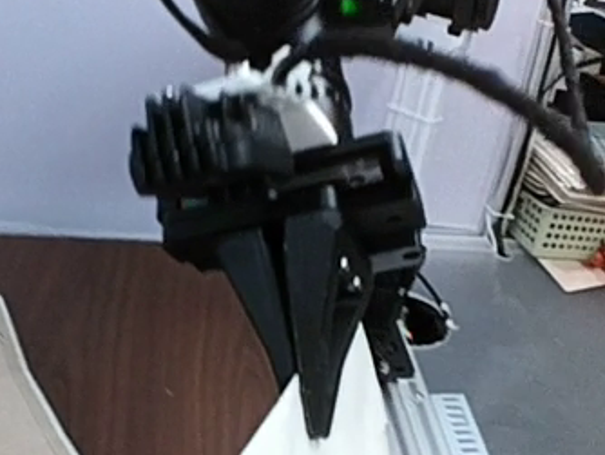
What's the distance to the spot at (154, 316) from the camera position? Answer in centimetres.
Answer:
Around 64.4 centimetres.
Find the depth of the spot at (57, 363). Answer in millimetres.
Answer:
I'd estimate 555 millimetres.
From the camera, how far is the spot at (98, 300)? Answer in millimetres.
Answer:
It's 651 millimetres away.
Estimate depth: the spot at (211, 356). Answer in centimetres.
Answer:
About 60.4 centimetres from the camera.
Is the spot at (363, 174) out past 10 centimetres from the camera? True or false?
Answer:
True
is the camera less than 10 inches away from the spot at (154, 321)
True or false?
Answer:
False
